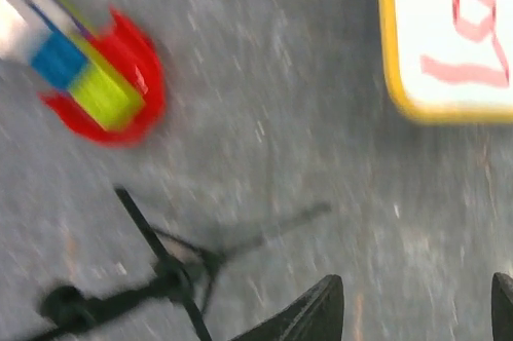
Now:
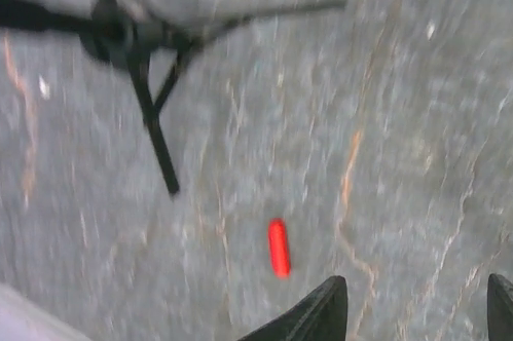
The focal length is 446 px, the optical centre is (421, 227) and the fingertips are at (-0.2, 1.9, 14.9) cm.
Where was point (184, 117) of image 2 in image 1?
[219, 311]
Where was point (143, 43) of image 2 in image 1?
[193, 282]
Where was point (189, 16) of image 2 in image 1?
[215, 241]
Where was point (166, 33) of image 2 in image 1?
[200, 259]
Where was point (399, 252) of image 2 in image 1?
out of view
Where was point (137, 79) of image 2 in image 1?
[187, 303]
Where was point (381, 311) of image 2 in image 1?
out of view
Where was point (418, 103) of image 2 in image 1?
[400, 264]
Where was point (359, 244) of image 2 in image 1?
out of view
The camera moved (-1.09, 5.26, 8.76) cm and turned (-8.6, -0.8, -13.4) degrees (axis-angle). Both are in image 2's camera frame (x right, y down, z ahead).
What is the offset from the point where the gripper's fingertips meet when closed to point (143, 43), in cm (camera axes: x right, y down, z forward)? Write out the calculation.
In image 1: (193, 282)
Lens distortion: small
With the camera's turn undone = (193, 282) rotated by (8.6, 0.8, 13.4) degrees = (202, 162)
Shift in y = 162 − 43 = 119 px
Pixels from centre = 162 − 227 = -65 px
Depth = (focal length × move down − pixels from centre × move ahead) / shift = (446 × 5.26 − (-65) × 8.76) / 119 = (2345.96 − (-569.4)) / 119 = 2915.36 / 119 = 24.5 cm
Right of the camera ≈ -15.5 cm
Down from the camera ≈ -10.2 cm
From the fingertips = (right, down, depth) − fingertips = (-15.5, -10.2, 24.5) − (-0.2, 1.9, 14.9) = (-15.3, -12.1, 9.6) cm
Between the fingers? no
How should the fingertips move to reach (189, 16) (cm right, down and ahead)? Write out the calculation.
In image 1: (215, 241)
Lens distortion: small
With the camera's turn undone = (215, 241) rotated by (8.6, 0.8, 13.4) degrees = (230, 126)
Shift in y = 126 − 16 = 110 px
Pixels from centre = 126 − 227 = -101 px
Depth = (focal length × move down − pixels from centre × move ahead) / shift = (446 × 5.26 − (-101) × 8.76) / 110 = (2345.96 − (-884.76)) / 110 = 3230.72 / 110 = 29.4 cm
Right of the camera ≈ -15.4 cm
Down from the camera ≈ -14.1 cm
From the fingertips = (right, down, depth) − fingertips = (-15.4, -14.1, 29.4) − (-0.2, 1.9, 14.9) = (-15.2, -16.0, 14.5) cm
Between the fingers? no
